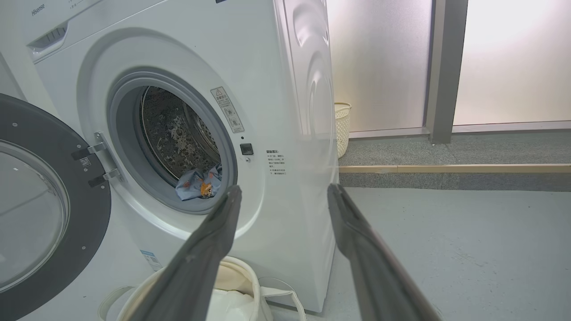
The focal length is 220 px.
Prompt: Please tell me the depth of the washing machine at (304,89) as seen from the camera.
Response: It's about 15.3 in away.

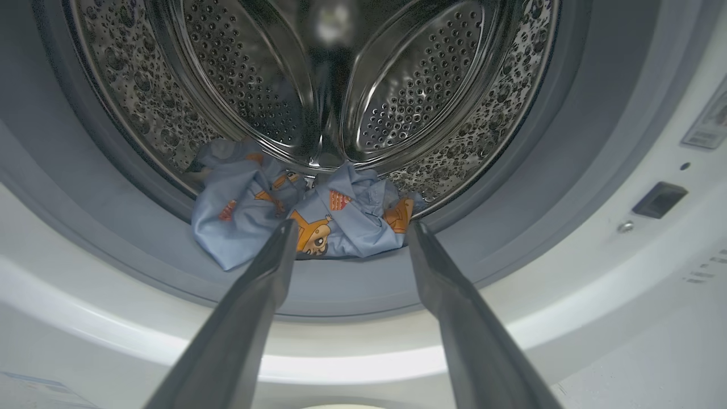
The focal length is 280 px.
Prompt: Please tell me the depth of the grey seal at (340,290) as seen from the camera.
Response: It's about 9.0 in away.

